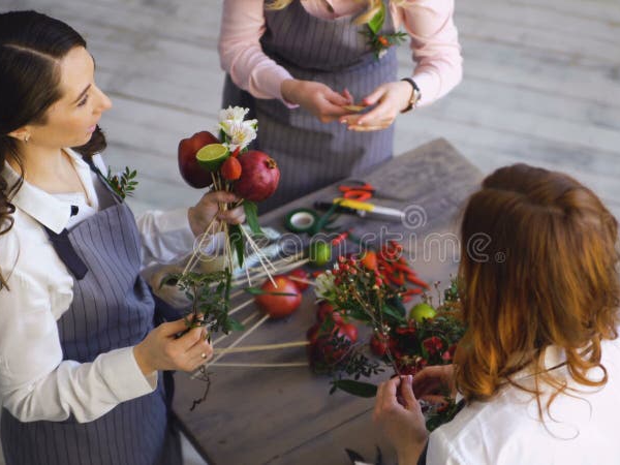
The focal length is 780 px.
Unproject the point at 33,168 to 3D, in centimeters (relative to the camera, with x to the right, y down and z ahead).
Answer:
(-51, -12, 148)

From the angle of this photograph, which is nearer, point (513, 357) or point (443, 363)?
point (513, 357)

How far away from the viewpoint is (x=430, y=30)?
6.84ft

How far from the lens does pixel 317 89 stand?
77.7 inches

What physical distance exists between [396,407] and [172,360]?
40 cm

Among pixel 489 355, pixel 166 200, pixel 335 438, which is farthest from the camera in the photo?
pixel 166 200

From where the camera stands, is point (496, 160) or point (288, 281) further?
point (496, 160)

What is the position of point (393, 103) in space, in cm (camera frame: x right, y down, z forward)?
(21, -33, 200)

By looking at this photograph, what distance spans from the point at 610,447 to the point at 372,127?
104 centimetres

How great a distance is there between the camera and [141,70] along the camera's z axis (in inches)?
153

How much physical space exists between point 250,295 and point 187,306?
0.47 ft

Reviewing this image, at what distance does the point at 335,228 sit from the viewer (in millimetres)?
1920

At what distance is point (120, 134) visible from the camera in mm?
3613

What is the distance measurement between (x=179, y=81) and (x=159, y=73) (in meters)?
0.11

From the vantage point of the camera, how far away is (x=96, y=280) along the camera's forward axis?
4.93ft

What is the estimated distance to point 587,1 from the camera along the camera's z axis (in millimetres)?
4118

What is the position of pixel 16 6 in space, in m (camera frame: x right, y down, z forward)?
(-1.56, -1.20, 4.25)

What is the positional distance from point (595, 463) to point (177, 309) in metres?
0.96

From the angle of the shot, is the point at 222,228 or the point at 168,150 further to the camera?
the point at 168,150

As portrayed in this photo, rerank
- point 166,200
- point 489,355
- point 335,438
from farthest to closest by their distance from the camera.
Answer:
point 166,200
point 335,438
point 489,355

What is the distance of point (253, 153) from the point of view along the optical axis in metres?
1.47

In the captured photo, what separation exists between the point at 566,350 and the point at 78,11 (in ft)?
12.0

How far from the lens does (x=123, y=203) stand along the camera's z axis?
5.43 ft
